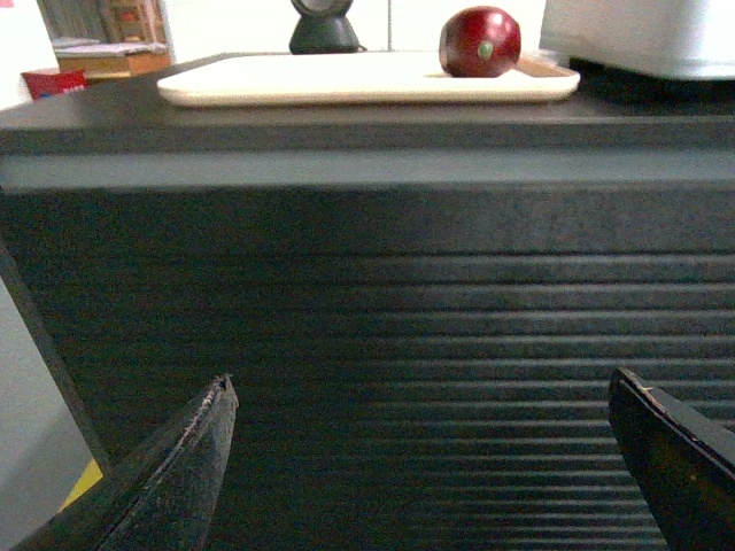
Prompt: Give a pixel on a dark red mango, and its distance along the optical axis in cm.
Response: <481, 43>, 33 cm

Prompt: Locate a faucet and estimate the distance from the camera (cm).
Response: not visible

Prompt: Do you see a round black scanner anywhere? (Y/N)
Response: Y

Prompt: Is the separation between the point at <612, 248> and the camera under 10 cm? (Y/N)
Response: N

